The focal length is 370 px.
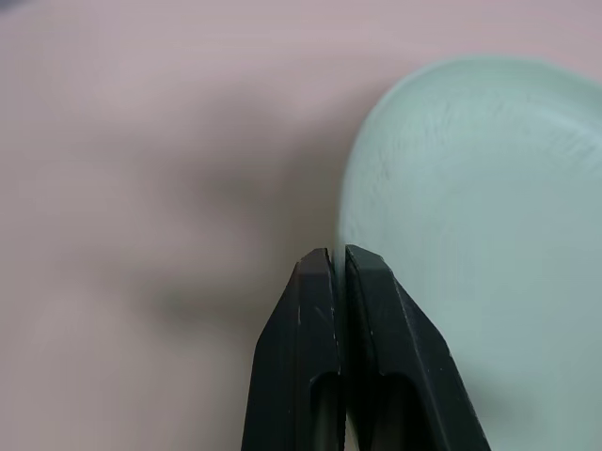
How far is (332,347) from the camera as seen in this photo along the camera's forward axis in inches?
2.46

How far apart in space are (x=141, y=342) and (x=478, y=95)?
0.160 m

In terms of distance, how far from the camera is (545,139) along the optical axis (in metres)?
0.164

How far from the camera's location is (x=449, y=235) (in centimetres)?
13.2

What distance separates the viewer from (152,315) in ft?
0.401

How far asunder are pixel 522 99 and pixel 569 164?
0.036m

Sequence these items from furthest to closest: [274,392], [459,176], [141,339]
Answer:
1. [459,176]
2. [141,339]
3. [274,392]

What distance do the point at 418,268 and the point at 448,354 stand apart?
0.061m

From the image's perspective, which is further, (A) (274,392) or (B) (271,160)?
(B) (271,160)

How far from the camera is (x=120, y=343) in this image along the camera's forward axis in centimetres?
11.7

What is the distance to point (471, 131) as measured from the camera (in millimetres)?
152

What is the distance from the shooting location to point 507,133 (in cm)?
15.9

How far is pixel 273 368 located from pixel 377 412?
20 mm

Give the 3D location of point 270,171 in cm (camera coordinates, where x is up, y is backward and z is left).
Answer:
(2.2, -15.2, 1.2)

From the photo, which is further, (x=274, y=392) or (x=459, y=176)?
(x=459, y=176)

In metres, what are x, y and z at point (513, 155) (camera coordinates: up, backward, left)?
(0.030, -0.157, -0.090)

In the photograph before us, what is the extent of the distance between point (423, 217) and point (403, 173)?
1.8 cm

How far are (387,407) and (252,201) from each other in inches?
3.87

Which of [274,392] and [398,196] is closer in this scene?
[274,392]

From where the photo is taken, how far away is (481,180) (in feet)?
0.481

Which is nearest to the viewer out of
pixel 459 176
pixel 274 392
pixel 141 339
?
pixel 274 392

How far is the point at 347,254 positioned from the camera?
0.093 m

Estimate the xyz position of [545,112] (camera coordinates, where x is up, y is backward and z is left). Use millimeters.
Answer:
(51, -166, -110)
